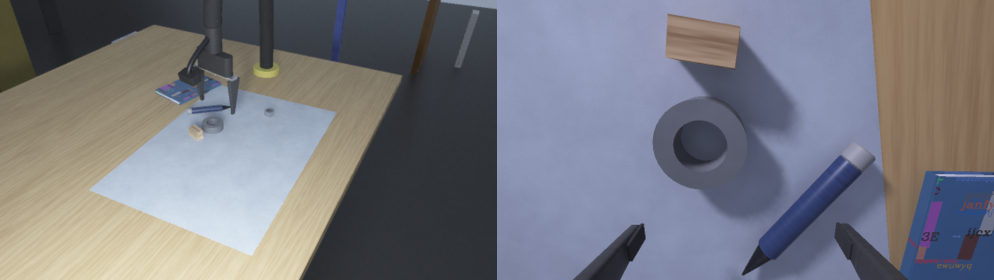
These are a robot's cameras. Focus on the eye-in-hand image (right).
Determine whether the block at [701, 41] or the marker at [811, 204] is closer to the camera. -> block
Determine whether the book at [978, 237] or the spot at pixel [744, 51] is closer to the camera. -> spot at pixel [744, 51]
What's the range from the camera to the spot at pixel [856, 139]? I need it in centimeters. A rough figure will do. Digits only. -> 15
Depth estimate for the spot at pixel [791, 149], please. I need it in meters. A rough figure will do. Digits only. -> 0.15
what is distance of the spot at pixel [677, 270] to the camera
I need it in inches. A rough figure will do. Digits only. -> 7
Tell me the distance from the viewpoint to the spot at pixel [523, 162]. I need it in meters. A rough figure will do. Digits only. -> 0.15
